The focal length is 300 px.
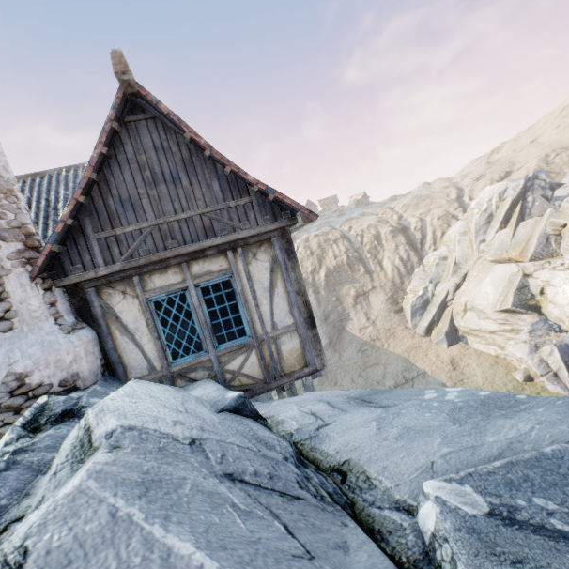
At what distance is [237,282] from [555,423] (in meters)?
4.76

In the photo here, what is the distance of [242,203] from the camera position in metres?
5.61

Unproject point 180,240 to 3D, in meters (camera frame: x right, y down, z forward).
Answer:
(-1.87, -0.79, 5.43)

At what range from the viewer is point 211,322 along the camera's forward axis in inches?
227

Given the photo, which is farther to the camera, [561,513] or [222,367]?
[222,367]

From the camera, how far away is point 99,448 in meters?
2.62

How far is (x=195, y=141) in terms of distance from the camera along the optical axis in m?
5.25

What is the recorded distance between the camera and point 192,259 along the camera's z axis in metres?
5.59

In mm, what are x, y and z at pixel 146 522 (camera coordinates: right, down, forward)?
(-763, 1320, 1697)

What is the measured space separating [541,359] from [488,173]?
4095 centimetres

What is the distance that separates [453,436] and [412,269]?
1324 inches

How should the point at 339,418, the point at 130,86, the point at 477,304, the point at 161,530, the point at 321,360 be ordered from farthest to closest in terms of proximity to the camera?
the point at 477,304
the point at 321,360
the point at 130,86
the point at 339,418
the point at 161,530

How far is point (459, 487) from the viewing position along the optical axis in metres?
2.27

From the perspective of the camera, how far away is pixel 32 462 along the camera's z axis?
2816mm

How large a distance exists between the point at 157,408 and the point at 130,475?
48.7 inches

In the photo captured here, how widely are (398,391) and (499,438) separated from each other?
186 cm

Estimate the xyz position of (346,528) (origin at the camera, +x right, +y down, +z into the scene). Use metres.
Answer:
(0.47, 1.85, 2.30)

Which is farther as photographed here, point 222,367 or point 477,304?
point 477,304

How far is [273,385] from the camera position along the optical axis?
602 centimetres

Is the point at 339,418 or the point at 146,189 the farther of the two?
the point at 146,189

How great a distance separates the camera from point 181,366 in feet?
18.5

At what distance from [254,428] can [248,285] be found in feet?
9.34

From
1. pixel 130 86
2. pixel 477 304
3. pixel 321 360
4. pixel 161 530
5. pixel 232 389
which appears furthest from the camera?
pixel 477 304
